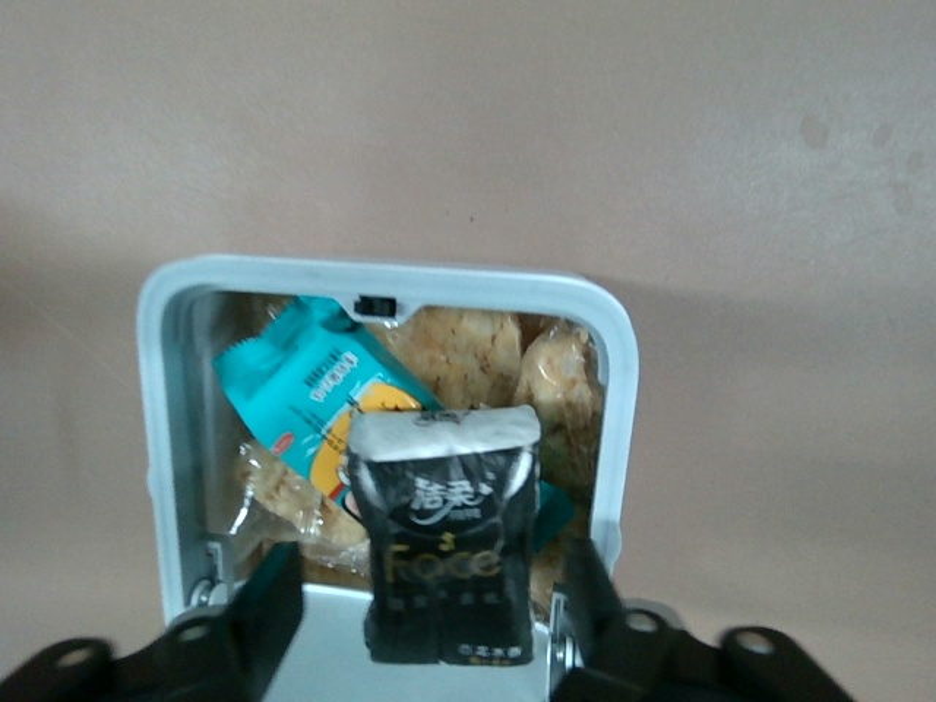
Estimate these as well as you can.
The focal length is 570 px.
In the real world, how wide is the black foil packet?
1: 111mm 2: 44mm 3: 70mm

2

Roughly how far is the teal wrapper at pixel x=315, y=386 from the black foil packet at pixel x=446, y=534 in the actual scene?
1: 15mm 2: 30mm 3: 61mm

3

What distance is the black foil packet from the camera at?
1: 238mm 2: 150mm 3: 377mm

2

From where this photo was taken, how far away is the teal wrapper?
1: 268mm 2: 174mm

2

